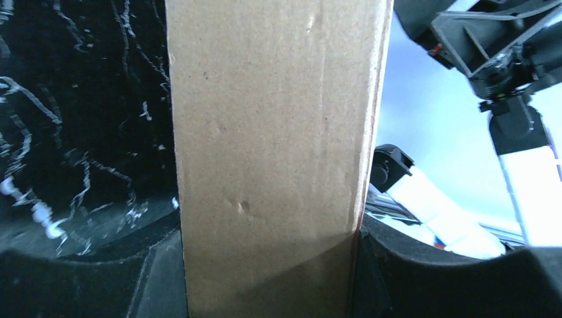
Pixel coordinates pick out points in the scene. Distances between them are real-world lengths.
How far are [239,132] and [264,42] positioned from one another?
0.083 ft

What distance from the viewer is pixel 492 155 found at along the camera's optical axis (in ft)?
2.195

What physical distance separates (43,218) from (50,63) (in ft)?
0.321

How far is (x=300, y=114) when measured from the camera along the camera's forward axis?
8.2cm

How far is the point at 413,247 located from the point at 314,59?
67 mm

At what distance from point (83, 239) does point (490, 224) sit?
0.918 m

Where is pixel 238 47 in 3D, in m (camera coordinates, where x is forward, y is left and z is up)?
(0.077, 0.010, 0.031)

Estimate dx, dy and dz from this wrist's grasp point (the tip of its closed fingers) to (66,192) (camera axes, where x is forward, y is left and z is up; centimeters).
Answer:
(4.3, 14.0, -0.3)

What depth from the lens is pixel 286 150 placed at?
8.4cm

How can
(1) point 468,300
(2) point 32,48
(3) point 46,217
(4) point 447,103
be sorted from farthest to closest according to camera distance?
(4) point 447,103
(3) point 46,217
(2) point 32,48
(1) point 468,300

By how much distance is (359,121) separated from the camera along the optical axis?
0.081 meters

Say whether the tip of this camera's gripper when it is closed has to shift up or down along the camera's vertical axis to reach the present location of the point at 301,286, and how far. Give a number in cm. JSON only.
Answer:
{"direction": "down", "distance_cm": 2.4}

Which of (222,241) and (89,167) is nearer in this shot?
(222,241)

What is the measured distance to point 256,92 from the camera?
0.080m

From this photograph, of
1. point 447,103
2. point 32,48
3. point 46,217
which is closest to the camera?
point 32,48

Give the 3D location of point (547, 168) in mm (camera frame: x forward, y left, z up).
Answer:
(379, -363, -9)

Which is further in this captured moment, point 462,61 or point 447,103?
point 447,103

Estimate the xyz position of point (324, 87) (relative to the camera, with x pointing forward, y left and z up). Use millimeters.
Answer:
(79, -13, 21)

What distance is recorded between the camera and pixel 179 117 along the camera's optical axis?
0.082 metres

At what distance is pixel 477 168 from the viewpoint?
699mm

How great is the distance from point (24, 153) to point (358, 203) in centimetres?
19.4

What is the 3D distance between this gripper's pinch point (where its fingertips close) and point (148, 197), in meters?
0.147

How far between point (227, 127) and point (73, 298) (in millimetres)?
57

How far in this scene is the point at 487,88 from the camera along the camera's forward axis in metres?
0.381

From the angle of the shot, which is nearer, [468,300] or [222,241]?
[468,300]

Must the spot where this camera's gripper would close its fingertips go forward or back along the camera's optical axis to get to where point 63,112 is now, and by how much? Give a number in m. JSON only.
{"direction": "forward", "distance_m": 0.032}

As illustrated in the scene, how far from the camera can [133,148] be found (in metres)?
0.227
